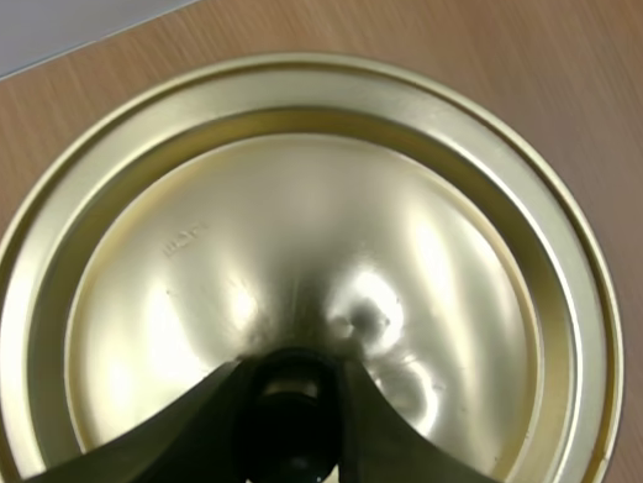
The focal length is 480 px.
> How much distance separates the camera from pixel (x=626, y=82) in inches?
~10.7 inches
> How far is pixel (x=172, y=40) from me, looking through this camera in inches?
~10.9 inches
> please estimate depth for pixel (x=426, y=45)
Report lengths in inches.
~10.8 inches
> How far away from the viewer does pixel (x=628, y=456) sit in inches?
~10.1 inches
> Give me the range from the camera to pixel (x=623, y=61). Report lengths in inches.
~10.7 inches
> Report the depth value at pixel (x=543, y=152). Report lengths in inches.
~10.6 inches
> What's the depth to pixel (x=576, y=67) in inches?
~10.7 inches
